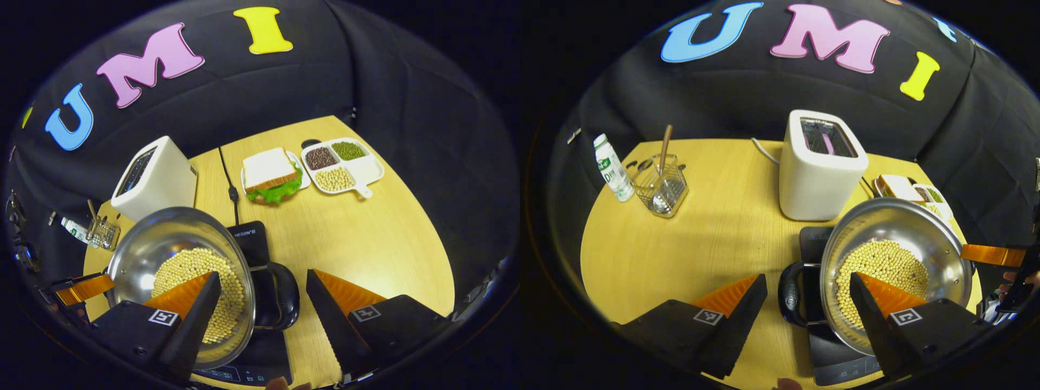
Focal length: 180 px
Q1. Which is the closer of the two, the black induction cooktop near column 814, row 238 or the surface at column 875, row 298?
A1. The surface at column 875, row 298

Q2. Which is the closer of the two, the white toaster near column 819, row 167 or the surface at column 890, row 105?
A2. The white toaster near column 819, row 167

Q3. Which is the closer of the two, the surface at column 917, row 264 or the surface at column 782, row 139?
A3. The surface at column 917, row 264

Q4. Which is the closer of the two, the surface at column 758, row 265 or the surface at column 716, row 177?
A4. The surface at column 758, row 265

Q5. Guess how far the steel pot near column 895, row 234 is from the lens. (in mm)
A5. ~249 mm

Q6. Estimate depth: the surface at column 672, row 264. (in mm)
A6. ~252 mm

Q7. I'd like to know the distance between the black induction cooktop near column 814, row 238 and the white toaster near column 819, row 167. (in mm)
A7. ~128 mm

